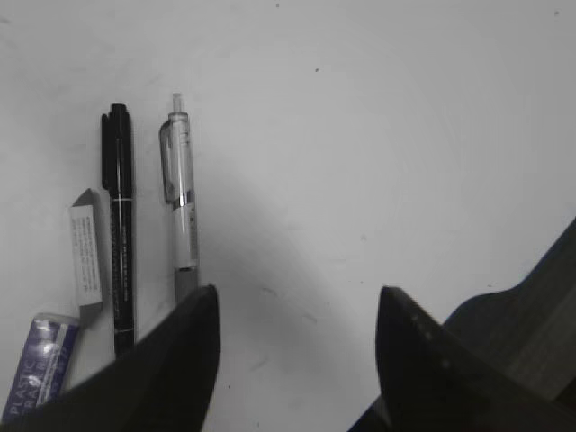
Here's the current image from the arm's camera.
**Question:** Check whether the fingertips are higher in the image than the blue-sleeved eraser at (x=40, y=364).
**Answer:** yes

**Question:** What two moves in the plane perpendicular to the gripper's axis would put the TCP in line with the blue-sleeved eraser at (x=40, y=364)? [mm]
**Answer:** left by 113 mm, then down by 68 mm

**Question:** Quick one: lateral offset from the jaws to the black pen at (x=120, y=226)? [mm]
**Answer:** left by 85 mm

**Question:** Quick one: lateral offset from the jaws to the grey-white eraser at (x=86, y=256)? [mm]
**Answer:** left by 97 mm

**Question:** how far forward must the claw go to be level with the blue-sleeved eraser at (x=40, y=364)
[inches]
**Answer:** 2.3 in

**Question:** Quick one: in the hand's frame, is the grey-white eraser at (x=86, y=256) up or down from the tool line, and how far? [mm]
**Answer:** down by 28 mm

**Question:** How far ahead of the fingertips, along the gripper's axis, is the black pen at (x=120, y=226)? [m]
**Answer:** 0.097 m

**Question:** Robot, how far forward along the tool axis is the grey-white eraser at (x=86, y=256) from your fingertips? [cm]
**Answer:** 8.3 cm

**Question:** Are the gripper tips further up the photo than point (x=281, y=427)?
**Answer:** yes

